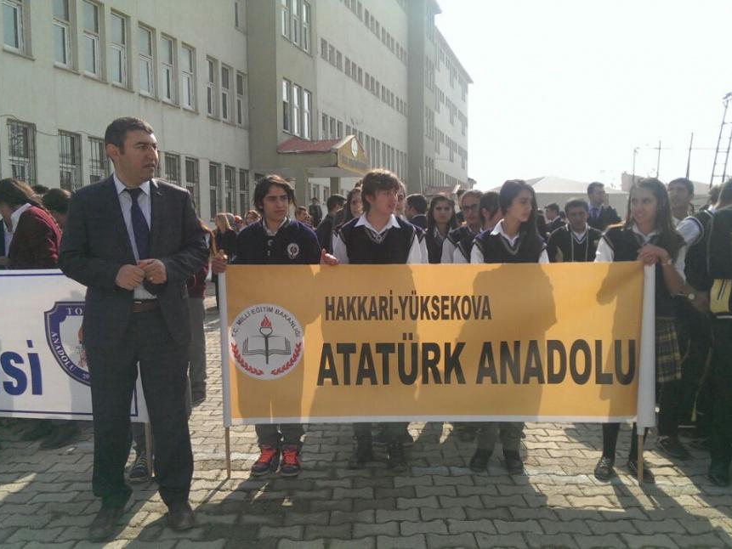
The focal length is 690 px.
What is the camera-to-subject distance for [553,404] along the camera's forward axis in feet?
14.8

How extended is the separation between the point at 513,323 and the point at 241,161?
24.3 metres

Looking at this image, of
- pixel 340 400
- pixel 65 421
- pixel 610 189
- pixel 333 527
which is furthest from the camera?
pixel 610 189

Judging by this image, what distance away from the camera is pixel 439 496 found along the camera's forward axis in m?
4.35

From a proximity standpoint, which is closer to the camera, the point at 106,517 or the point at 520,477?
the point at 106,517

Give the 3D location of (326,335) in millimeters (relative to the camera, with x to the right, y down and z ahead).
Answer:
(-266, 407, 4638)

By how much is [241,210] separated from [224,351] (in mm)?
23444

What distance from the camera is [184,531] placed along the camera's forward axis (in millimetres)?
3901

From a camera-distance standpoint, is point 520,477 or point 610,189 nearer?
point 520,477

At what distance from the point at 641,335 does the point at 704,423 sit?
5.26ft

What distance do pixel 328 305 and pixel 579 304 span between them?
1669 millimetres

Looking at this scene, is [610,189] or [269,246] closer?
[269,246]

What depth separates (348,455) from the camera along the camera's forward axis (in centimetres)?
525

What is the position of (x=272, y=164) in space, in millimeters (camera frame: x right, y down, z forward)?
(-3784, -4470, 28206)

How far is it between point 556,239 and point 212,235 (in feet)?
11.8

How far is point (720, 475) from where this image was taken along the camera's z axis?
450cm

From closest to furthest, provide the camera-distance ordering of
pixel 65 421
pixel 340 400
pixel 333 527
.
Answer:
pixel 333 527, pixel 340 400, pixel 65 421

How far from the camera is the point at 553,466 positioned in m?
4.93

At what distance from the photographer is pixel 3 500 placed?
447 centimetres

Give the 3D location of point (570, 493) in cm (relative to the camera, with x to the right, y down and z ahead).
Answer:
(132, 141, 439)

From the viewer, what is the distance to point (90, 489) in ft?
15.2

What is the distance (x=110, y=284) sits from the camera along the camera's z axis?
12.4ft

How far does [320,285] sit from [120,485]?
1.70 metres
